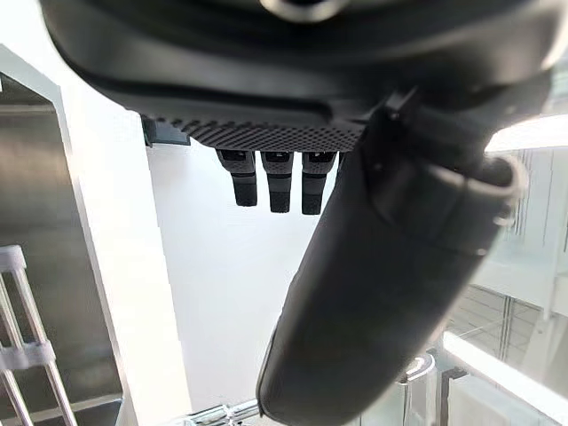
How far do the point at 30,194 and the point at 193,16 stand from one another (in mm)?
355

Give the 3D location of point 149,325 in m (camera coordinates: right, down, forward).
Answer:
(-0.328, 0.220, 0.584)

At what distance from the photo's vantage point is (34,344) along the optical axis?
0.216 meters

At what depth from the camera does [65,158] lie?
28.6 cm

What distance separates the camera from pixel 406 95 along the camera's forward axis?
0.045 meters

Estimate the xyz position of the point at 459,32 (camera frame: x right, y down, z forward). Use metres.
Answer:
(0.022, -0.027, 0.037)

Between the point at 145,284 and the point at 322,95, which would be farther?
the point at 145,284

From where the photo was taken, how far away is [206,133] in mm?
85

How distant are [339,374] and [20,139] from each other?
1.225 ft

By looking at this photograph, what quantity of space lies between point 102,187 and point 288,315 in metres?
0.449

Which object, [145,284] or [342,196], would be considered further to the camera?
[145,284]

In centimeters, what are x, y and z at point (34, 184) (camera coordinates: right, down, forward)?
(-27.6, -4.4, 27.3)

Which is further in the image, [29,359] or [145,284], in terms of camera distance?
[145,284]

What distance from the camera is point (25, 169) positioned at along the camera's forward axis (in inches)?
10.54

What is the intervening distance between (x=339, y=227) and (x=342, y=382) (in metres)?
0.041

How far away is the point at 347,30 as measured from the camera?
3.8 cm

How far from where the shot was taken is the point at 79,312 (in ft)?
1.006

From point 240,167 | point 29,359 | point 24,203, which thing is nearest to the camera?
point 240,167

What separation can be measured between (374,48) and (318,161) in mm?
91

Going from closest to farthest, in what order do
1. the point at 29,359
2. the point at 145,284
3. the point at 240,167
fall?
the point at 240,167, the point at 29,359, the point at 145,284

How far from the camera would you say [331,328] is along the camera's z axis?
60 millimetres

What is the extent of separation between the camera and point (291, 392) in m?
0.073

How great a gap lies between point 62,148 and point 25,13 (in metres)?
0.124
